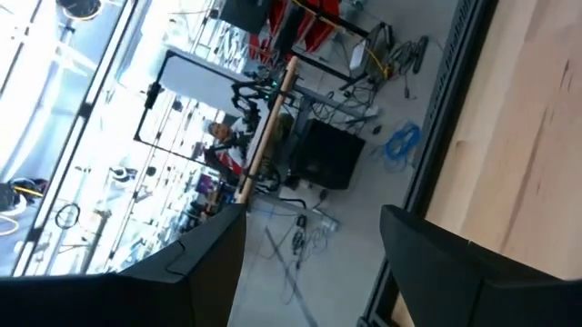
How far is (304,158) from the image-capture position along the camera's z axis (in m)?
2.449

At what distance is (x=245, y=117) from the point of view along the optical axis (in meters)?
2.949

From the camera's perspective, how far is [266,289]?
340.9 cm

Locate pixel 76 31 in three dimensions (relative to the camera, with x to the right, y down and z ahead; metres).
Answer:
(-2.287, -1.426, 3.077)

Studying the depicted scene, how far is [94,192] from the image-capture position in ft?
11.277

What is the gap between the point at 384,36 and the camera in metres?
2.707

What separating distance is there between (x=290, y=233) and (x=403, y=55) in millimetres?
2160

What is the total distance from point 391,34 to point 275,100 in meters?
1.354

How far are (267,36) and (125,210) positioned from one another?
2.615 meters

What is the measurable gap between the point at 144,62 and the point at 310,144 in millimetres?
2291

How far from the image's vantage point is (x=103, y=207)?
348.1 cm

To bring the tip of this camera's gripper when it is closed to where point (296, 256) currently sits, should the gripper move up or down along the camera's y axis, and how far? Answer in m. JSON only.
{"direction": "down", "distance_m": 0.906}

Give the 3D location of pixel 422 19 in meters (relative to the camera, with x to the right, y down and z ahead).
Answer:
(1.015, -1.152, 2.290)

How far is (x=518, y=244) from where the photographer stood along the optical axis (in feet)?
0.707

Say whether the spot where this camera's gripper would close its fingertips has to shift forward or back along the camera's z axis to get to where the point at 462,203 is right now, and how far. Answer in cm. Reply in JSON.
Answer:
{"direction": "forward", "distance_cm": 16.9}

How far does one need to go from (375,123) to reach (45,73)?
11.223 feet

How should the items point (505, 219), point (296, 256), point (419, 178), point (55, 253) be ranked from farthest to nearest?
point (55, 253)
point (296, 256)
point (419, 178)
point (505, 219)

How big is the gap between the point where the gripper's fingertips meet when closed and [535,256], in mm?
189

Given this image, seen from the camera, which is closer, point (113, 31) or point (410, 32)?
point (410, 32)

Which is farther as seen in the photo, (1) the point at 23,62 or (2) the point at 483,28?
(1) the point at 23,62

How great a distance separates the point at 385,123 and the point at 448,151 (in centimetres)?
207.2

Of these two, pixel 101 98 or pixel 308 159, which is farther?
pixel 101 98

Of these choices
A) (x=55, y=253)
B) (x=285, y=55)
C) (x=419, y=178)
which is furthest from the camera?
(x=55, y=253)

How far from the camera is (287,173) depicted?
256.3 centimetres

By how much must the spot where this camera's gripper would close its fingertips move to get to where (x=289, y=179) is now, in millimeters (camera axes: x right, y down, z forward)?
(-41, 98, 2476)

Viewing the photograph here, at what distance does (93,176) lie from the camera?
3.412 metres

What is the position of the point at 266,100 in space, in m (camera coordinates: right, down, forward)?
(-0.218, -0.545, 2.444)
